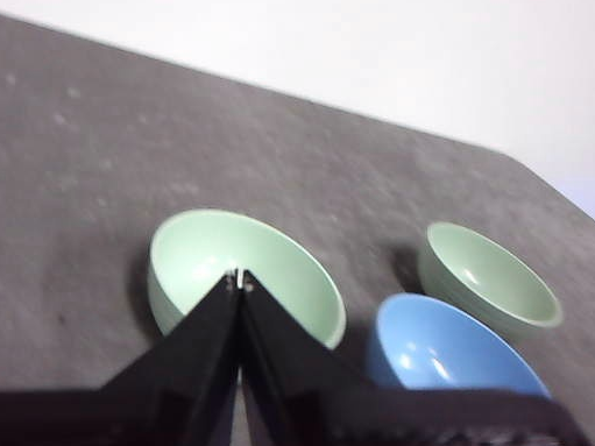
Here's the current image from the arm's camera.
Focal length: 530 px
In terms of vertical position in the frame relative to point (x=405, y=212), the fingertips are further down.
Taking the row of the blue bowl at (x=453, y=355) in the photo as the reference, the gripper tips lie above it.
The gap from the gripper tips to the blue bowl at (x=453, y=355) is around 13.6 inches.
